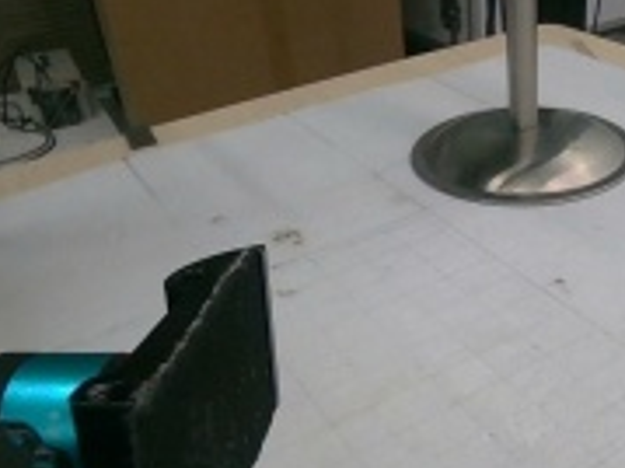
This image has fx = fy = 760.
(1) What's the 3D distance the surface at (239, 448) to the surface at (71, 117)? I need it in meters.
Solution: The surface at (239, 448) and the surface at (71, 117) are 2.413 m apart.
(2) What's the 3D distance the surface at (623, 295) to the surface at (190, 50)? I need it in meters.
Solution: The surface at (623, 295) and the surface at (190, 50) are 1.788 m apart.
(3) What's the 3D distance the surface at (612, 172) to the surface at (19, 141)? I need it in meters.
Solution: The surface at (612, 172) and the surface at (19, 141) are 2.093 m apart.
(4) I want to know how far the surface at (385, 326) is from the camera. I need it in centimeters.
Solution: In this image, the depth of the surface at (385, 326) is roughly 35.4 cm.
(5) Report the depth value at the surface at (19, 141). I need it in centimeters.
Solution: The estimated depth of the surface at (19, 141) from the camera is 228.3 cm.
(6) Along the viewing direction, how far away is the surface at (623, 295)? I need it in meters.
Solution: The surface at (623, 295) lies at roughly 0.344 m from the camera.
